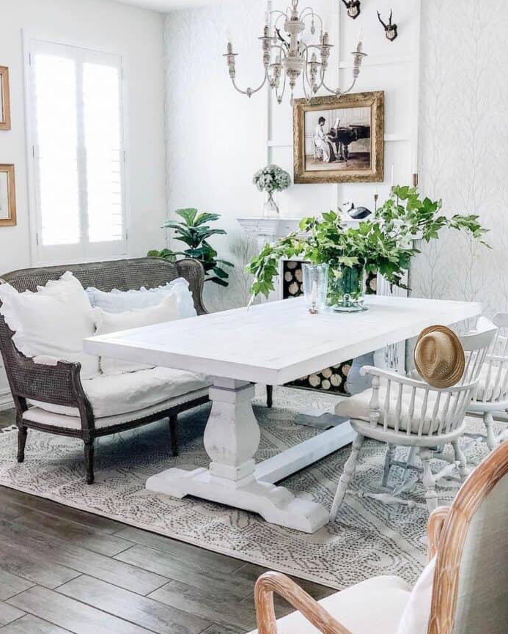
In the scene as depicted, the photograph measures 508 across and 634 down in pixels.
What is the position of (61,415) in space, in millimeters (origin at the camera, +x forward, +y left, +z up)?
(3886, 966, -498)

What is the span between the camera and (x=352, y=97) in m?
5.20

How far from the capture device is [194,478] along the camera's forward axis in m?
3.52

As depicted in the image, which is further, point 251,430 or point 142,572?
point 251,430

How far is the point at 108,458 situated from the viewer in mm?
4131

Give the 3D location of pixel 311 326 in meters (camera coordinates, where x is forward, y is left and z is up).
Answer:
(3.57, -0.27, -0.04)

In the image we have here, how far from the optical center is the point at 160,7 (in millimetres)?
5945

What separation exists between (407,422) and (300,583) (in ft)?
2.45

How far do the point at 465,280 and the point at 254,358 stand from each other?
2472 mm

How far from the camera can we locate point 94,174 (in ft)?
18.7

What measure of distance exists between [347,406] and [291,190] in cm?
275

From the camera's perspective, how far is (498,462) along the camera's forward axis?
1157 mm

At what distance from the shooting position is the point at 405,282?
5123 mm

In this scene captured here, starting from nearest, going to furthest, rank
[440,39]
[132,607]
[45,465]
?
1. [132,607]
2. [45,465]
3. [440,39]

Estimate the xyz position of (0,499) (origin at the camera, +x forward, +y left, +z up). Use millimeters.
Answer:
(3570, 1170, -842)

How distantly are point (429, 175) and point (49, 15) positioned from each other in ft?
9.16

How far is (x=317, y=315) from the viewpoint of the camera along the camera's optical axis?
12.7 ft

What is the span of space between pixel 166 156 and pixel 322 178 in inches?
60.5

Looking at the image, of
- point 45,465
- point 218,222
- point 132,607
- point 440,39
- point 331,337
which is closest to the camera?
point 132,607

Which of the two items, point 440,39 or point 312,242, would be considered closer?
point 312,242

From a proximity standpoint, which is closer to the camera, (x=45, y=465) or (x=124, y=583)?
(x=124, y=583)

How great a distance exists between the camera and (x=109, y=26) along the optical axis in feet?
18.7

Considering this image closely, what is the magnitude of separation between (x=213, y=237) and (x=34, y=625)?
401 cm
